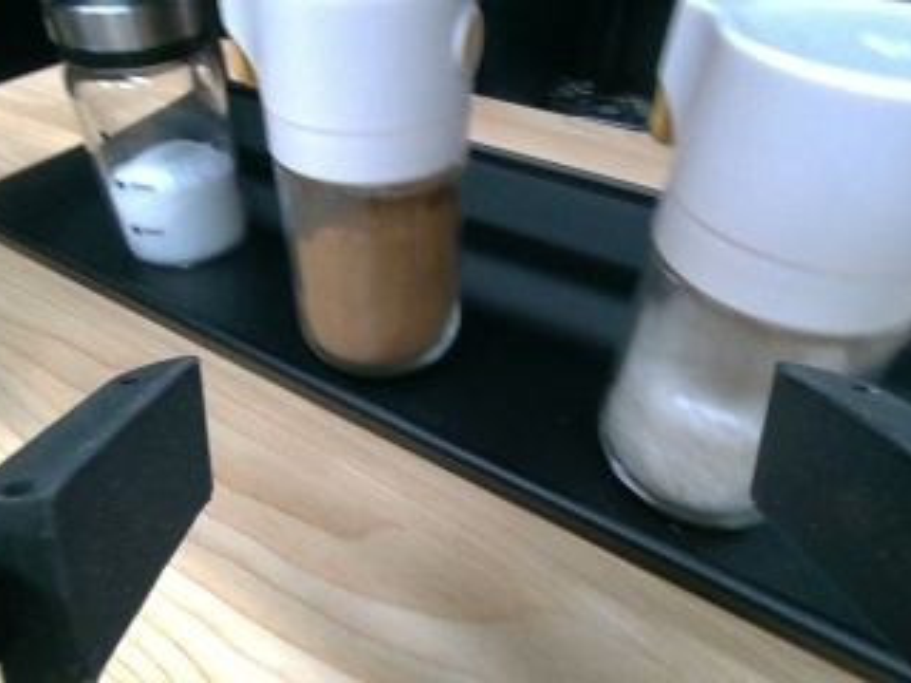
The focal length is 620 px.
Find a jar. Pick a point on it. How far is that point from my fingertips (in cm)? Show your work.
Where the fingertips would meet: at (475, 378), depth ≈ 11.2 cm
Jar: at (140, 49), depth ≈ 21.1 cm
Forward = object depth - fingertip depth = 21.1 - 11.2 = 9.9 cm
Right of the fingertips ≈ -10.7 cm
Down from the fingertips ≈ -10.7 cm
Straight-line distance = sqrt(forward^2 + right^2 + down^2) = sqrt(9.9^2 + (-10.7)^2 + (-10.7)^2) = 18.1 cm
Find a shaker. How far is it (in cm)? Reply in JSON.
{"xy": [844, 109], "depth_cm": 9.6}
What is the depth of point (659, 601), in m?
0.17
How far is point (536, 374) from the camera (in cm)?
21.8
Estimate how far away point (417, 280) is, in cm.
19.3
